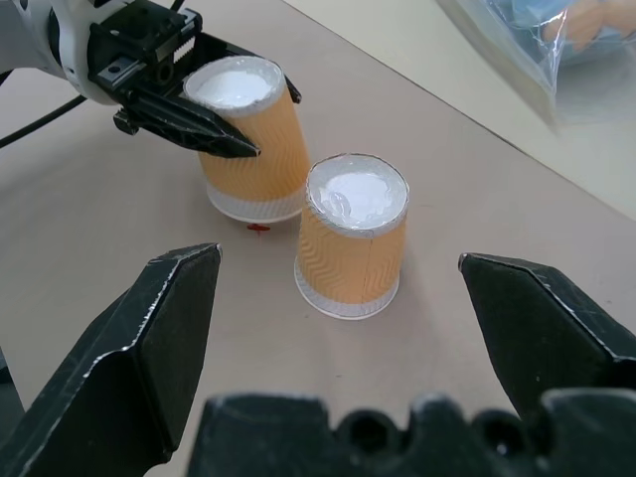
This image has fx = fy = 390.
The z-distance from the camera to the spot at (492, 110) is 373 mm.
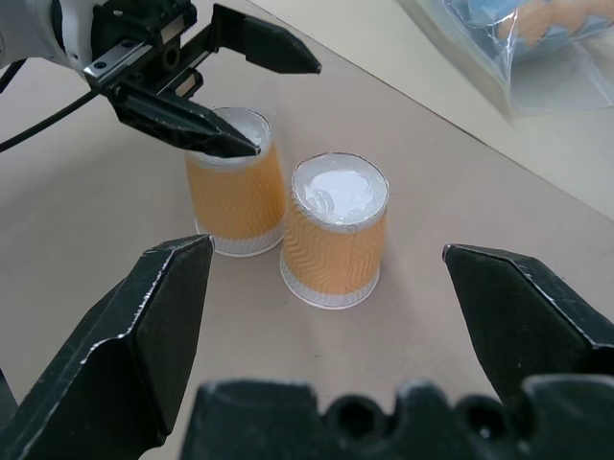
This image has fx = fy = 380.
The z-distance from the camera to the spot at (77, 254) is 271 mm.
